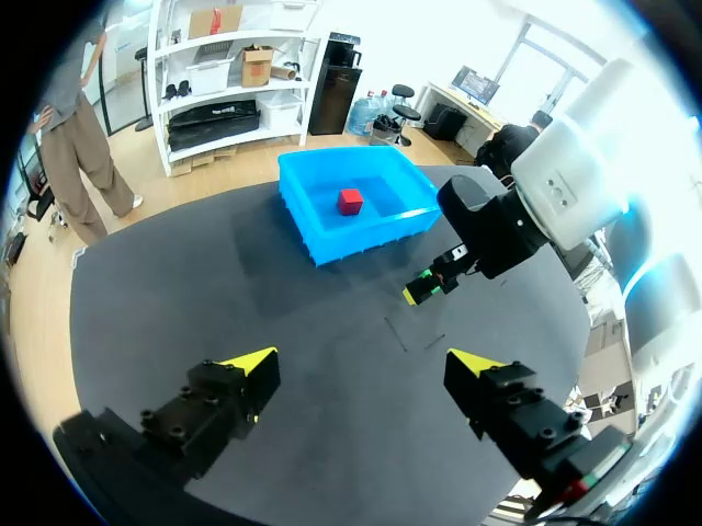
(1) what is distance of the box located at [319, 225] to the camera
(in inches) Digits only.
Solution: 9.6
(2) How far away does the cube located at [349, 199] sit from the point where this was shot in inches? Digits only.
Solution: 13.2
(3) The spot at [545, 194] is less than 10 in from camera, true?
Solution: Yes.
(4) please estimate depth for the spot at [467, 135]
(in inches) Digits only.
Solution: 91.6
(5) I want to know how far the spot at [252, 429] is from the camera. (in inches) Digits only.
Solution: 7.0
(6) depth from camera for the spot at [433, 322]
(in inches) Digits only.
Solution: 12.0
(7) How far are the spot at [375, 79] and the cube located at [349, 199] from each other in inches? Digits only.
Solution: 83.4
